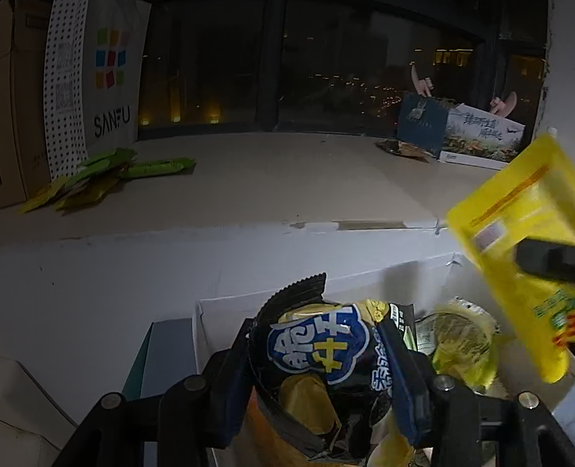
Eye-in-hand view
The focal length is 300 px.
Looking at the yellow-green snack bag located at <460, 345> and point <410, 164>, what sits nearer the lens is the yellow-green snack bag located at <460, 345>.
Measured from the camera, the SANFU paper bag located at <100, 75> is 46.3 cm away.
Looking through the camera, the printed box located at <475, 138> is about 61.5 cm away.
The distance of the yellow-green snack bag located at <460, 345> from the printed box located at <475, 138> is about 62.6 cm.
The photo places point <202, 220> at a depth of 32.4 cm.
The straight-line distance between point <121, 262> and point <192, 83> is 60.6 cm.
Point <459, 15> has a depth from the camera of 62.6 cm.
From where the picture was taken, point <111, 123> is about 55.7 cm away.
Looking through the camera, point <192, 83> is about 71.4 cm away.
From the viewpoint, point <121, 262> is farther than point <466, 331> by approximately 9.8 cm.
